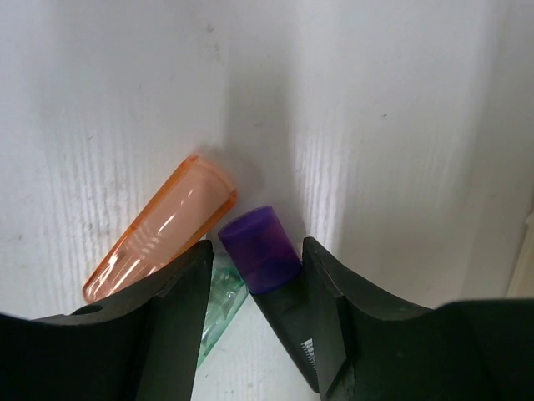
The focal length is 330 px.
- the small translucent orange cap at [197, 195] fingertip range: 0.036 metres.
